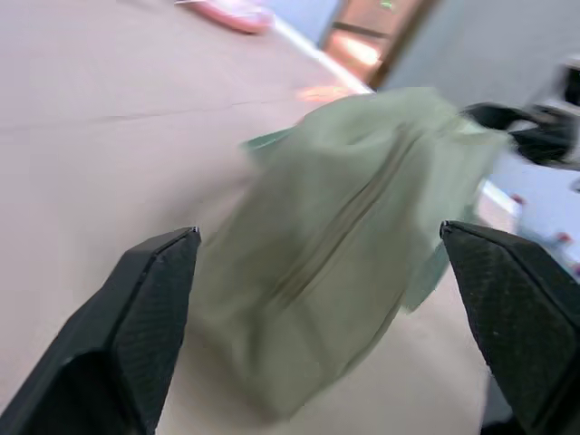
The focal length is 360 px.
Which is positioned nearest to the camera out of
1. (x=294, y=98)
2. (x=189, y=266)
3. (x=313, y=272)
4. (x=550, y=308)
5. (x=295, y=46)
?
(x=550, y=308)

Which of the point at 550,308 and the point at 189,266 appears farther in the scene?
the point at 189,266

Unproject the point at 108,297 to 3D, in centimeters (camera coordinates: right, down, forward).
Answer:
(-3.3, 1.4, 6.4)

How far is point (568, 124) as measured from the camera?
0.929ft

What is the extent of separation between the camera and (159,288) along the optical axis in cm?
7.2

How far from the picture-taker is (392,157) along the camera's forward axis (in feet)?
0.525

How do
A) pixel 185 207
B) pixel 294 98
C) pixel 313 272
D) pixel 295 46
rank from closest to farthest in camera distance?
pixel 313 272 < pixel 185 207 < pixel 294 98 < pixel 295 46

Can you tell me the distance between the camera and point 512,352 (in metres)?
0.071

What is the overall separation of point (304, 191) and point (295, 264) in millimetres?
34

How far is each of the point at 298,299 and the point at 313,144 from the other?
0.072 m

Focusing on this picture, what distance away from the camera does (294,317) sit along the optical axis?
0.551 ft

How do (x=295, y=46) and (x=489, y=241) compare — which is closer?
(x=489, y=241)

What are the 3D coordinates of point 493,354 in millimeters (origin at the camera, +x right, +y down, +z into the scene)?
(45, 30, 79)

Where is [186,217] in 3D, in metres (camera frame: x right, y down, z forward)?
(-0.076, -0.001, 0.262)

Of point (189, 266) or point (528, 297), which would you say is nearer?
point (528, 297)

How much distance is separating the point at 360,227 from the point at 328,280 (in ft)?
0.094

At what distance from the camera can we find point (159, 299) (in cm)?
7.2

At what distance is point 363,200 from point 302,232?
0.106ft

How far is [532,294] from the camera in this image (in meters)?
0.066

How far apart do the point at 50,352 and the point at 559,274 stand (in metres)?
0.092

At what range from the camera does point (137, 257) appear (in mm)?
75

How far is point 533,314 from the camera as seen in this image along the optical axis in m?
0.065

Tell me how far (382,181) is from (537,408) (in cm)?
10.6
